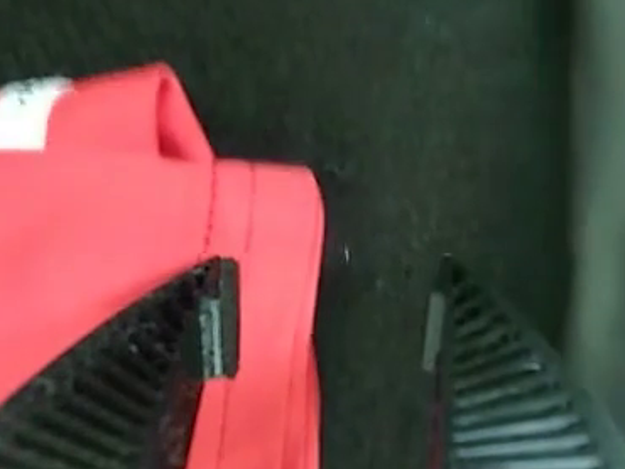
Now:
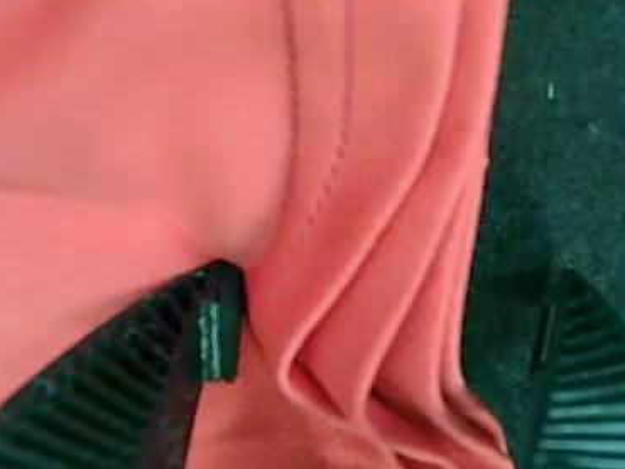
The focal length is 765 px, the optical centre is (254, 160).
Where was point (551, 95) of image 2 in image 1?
[345, 257]
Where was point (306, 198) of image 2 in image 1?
hidden
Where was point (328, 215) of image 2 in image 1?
hidden
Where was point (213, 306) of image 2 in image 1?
moved
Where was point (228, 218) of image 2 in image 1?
hidden
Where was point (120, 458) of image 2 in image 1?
on the gripper
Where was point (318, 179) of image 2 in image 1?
hidden
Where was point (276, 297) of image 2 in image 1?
hidden
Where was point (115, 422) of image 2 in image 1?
on the gripper
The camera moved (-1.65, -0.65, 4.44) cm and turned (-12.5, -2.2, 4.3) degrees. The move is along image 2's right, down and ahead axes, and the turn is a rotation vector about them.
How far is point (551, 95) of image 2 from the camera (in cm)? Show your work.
In image 1: (345, 257)
Lens distortion: small
With the camera's turn undone = (345, 257) rotated by (12.5, 2.2, -4.3) degrees = (375, 81)
Parallax in x = 375 − 551 = -176 px
Pixels from centre = 375 − 254 = 121 px
Depth = (focal length × move right − pixels from centre × move ahead) ÷ parallax = (765 × (-1.65) − 121 × 4.44) ÷ (-176) = (-1262.25 − 537.24) ÷ (-176) = -1799.49 ÷ (-176) = 10.2 cm
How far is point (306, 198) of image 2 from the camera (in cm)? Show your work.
In image 1: hidden, so can't triangulate
Estimated depth ≈ 11.0 cm
